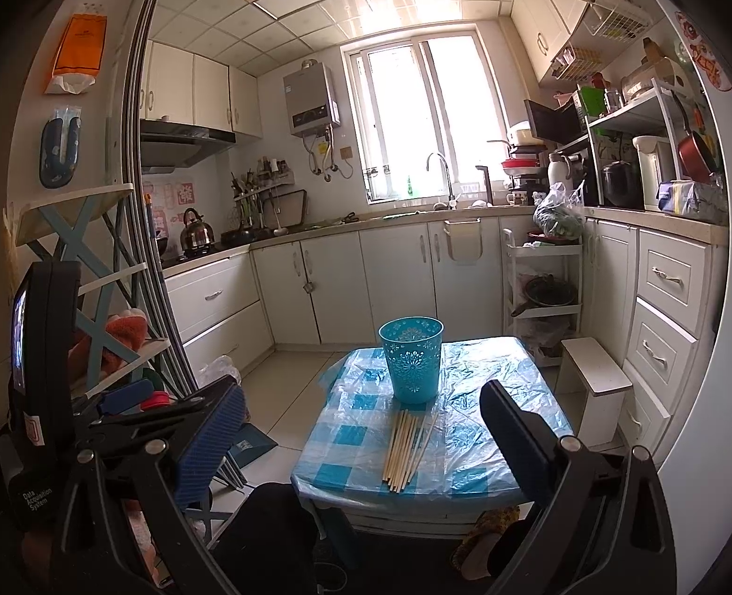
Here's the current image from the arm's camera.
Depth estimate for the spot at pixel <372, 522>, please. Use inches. 26.5 in.
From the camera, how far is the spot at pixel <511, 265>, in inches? 48.3 in.
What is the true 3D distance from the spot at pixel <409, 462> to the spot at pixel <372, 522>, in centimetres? 45.7 cm.
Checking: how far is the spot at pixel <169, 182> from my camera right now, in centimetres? 166.8 cm.
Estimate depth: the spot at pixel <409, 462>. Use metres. 0.436 m.
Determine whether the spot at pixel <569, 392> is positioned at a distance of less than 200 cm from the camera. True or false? True.
